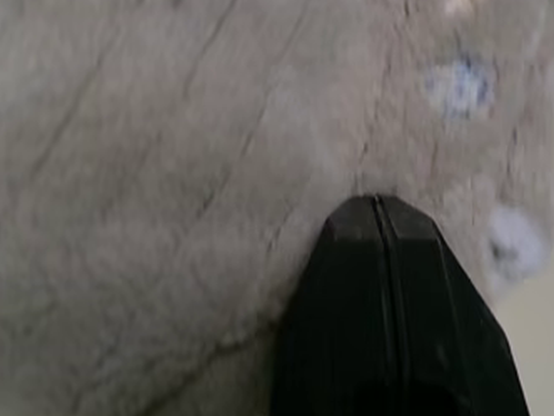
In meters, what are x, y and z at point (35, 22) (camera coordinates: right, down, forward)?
(-0.051, -0.039, 0.140)

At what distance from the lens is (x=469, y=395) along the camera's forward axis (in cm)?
7.4

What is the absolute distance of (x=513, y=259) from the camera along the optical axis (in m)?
0.14

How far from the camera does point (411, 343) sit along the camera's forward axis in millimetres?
81

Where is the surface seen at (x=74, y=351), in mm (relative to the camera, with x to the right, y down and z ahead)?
(-36, 26, 122)

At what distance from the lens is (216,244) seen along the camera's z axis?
125 mm

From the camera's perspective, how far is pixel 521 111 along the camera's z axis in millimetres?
151

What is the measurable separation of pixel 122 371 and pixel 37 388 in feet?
0.05

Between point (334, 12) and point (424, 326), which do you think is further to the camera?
point (334, 12)

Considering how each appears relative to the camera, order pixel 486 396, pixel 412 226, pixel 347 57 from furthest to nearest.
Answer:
1. pixel 347 57
2. pixel 412 226
3. pixel 486 396

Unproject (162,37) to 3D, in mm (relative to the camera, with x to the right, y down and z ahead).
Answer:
(-25, -37, 141)

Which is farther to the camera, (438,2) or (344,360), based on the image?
(438,2)

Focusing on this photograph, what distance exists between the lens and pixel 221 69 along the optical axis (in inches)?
5.47

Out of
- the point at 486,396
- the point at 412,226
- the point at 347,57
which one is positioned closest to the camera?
the point at 486,396

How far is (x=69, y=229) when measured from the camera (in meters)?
0.13

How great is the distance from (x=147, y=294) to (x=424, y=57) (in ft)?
0.26

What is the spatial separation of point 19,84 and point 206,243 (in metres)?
0.05

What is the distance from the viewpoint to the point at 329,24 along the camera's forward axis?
5.71 inches

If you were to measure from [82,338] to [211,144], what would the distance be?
43 millimetres

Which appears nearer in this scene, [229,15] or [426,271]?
[426,271]

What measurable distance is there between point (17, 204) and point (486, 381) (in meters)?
0.09

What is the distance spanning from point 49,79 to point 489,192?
96 mm

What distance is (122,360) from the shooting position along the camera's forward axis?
12.1cm
